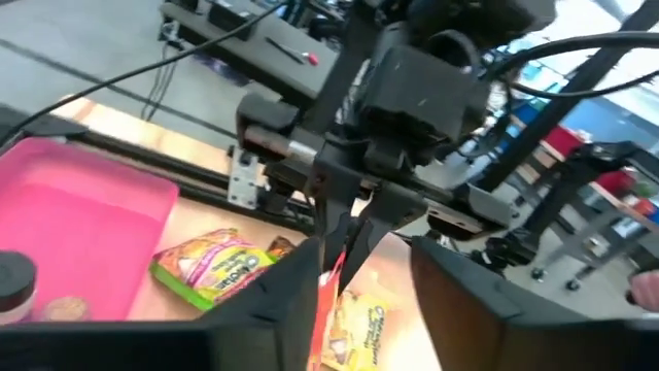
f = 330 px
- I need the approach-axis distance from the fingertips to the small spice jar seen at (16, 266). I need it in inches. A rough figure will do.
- 5 inches along the approach axis.
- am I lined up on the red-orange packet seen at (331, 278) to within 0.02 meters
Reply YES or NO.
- NO
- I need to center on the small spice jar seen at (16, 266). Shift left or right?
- For the small spice jar seen at (16, 266), it's left.
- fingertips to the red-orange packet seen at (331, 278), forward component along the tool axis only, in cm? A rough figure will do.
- Around 6 centimeters forward.
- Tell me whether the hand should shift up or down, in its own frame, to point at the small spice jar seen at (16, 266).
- To aim directly at the small spice jar seen at (16, 266), the end effector must shift, in its own frame, down.
